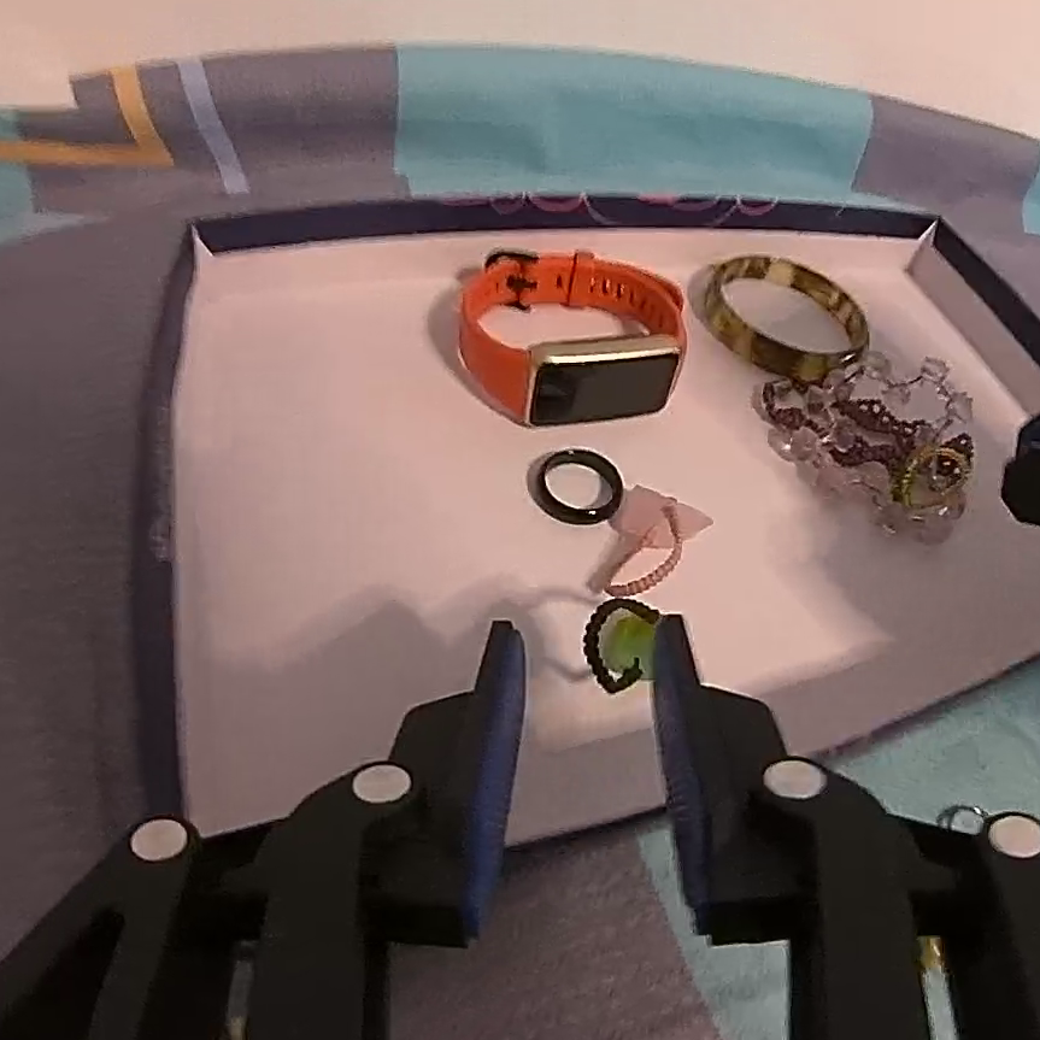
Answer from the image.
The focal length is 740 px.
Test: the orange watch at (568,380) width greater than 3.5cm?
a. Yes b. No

a

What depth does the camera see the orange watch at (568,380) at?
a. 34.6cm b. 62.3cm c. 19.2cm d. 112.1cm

c

